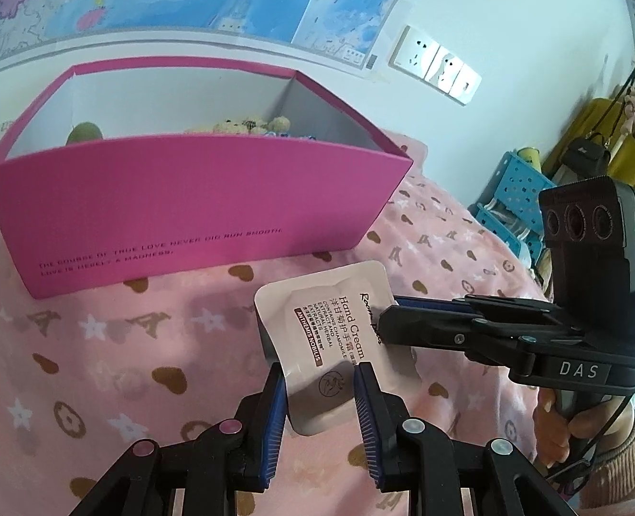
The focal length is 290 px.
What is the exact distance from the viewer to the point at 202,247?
0.606 ft

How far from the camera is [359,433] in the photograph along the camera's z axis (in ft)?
0.48

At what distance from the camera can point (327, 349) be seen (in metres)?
0.12

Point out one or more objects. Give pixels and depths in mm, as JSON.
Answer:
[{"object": "pale pink hand cream pouch", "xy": [322, 323], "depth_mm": 125}, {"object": "beige plush toy", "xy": [250, 125], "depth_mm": 310}, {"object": "pink box", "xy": [178, 208], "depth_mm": 151}, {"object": "patterned pink blanket", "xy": [82, 341], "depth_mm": 127}]

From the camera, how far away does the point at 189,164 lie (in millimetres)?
134

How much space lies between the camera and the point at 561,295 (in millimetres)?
134

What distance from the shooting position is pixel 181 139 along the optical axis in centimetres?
12.2

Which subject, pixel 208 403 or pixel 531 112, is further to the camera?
pixel 531 112

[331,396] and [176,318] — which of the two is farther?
[176,318]

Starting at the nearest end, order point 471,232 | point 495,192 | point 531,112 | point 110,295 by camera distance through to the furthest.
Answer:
point 110,295, point 471,232, point 531,112, point 495,192

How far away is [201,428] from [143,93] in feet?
1.11

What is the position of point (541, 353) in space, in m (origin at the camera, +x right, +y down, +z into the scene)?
(0.096, 0.037, 0.095)

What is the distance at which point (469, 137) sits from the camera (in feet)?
2.02

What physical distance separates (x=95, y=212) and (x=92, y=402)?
0.10 meters

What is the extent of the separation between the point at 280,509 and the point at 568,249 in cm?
21.0

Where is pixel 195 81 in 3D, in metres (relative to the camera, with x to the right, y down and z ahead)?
(-0.142, -0.212, 0.281)

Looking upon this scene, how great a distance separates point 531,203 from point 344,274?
84.0 centimetres

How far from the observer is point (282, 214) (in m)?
0.20
